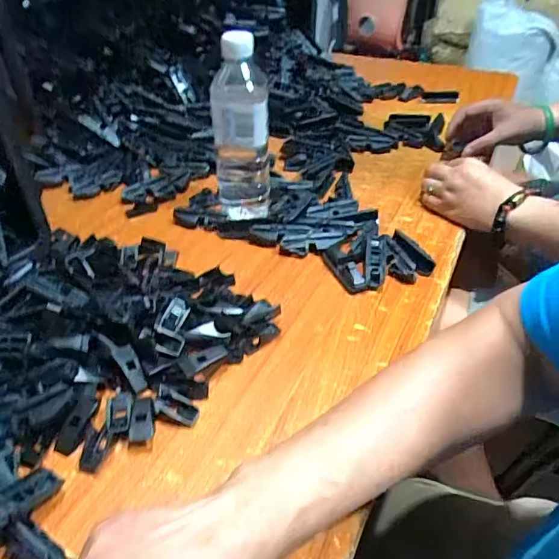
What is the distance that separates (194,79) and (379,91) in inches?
14.99

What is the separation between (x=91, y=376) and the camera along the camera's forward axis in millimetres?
389

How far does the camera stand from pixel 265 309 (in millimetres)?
444

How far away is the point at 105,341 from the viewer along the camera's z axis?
0.404m

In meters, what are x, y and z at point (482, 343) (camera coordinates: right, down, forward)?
(0.129, 0.041, 0.301)

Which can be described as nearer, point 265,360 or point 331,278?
point 265,360

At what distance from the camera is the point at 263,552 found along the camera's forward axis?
0.778ft

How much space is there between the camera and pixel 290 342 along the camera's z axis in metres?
0.441

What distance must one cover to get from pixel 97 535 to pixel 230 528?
0.210 ft

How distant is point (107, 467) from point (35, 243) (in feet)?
0.900

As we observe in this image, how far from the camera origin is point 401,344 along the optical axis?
440 mm

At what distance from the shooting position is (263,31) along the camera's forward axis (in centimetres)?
94.4

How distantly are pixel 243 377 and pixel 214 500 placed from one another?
0.163 metres

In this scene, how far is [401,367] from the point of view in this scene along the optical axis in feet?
1.005

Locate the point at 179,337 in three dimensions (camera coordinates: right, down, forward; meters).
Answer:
(-0.088, 0.051, 0.418)

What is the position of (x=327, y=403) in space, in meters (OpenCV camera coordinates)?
(0.040, 0.103, 0.392)

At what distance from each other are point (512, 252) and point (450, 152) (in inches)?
9.94

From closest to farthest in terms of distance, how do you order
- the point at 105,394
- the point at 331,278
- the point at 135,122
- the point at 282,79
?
the point at 105,394
the point at 331,278
the point at 135,122
the point at 282,79

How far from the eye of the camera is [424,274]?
517mm

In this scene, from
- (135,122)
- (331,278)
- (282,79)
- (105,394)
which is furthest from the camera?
(282,79)

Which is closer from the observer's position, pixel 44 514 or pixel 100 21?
pixel 44 514

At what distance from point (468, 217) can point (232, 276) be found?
30.4 centimetres

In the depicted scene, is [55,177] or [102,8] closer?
[55,177]
